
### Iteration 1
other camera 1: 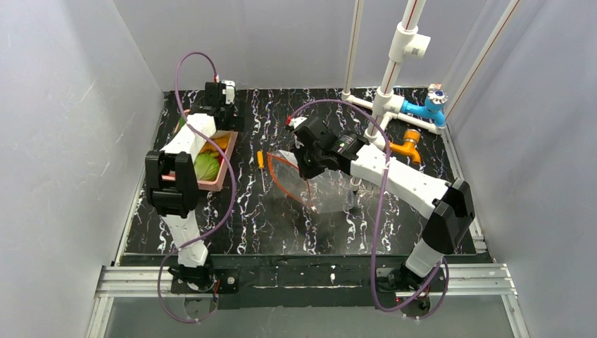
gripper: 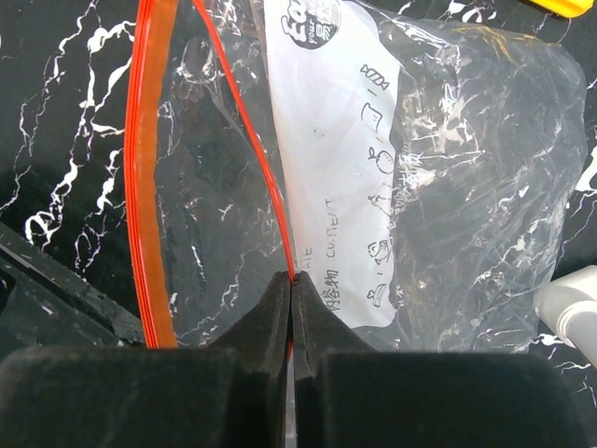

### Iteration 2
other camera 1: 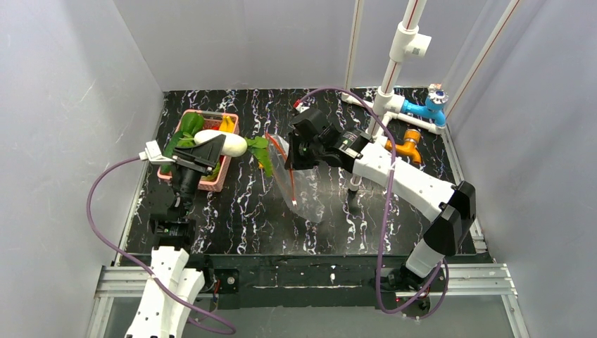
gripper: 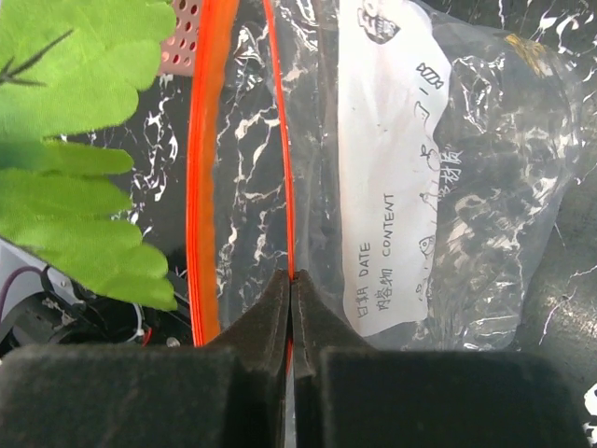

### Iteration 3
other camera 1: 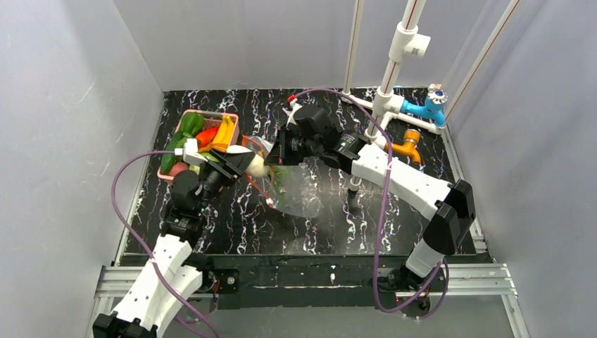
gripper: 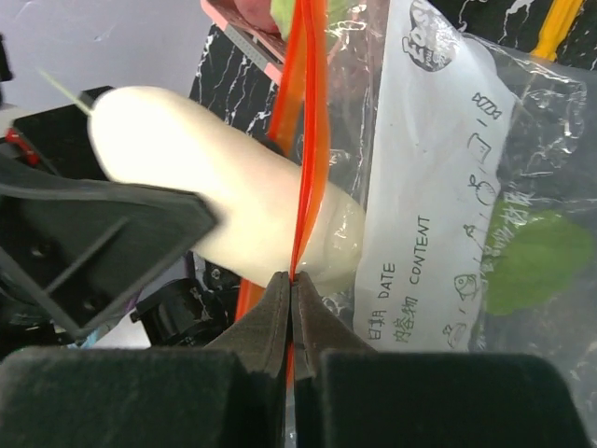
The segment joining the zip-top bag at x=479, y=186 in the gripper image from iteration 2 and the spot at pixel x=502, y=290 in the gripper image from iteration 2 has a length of 3.4 in.
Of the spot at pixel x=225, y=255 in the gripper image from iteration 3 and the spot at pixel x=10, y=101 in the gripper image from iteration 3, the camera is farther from the spot at pixel x=10, y=101 in the gripper image from iteration 3.
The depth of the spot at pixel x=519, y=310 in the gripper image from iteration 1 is 11.9 in.
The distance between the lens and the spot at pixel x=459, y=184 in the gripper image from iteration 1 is 11.1 in.
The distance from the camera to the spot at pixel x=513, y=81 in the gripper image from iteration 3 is 11.8 in.
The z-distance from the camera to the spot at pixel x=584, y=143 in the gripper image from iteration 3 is 11.4 in.
